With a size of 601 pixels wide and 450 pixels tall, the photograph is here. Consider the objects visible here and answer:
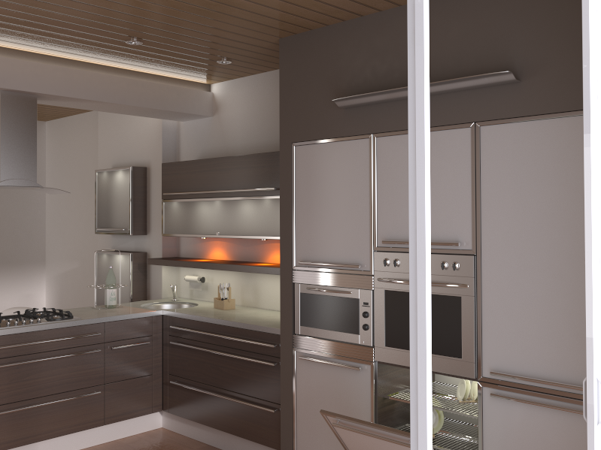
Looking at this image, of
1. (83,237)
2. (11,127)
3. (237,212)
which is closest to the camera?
(11,127)

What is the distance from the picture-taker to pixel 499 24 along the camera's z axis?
10.2ft

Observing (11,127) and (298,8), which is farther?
(11,127)

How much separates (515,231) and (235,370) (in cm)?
217

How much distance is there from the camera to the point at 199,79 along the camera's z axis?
5.24 m

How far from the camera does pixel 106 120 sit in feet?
20.6

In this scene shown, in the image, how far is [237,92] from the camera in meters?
5.23

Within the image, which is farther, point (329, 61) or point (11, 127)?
point (11, 127)

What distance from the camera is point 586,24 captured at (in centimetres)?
226

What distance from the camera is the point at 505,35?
10.2 feet

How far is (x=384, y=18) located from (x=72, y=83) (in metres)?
2.24

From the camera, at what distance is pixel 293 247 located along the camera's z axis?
4014 mm

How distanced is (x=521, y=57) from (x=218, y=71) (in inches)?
100

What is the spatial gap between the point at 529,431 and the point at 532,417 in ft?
0.23

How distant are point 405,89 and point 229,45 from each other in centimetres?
140

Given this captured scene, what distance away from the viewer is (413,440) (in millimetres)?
1504

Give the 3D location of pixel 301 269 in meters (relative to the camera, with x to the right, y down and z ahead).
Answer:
(0.00, 0.26, 3.98)

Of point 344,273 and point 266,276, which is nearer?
point 344,273

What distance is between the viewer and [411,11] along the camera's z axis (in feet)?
4.89

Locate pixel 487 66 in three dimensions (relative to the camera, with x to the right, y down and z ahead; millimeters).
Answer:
(879, -746, 3155)

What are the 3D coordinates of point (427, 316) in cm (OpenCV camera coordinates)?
(27, 20, 147)

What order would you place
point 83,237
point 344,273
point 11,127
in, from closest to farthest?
point 344,273, point 11,127, point 83,237

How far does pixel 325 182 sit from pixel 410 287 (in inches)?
93.7
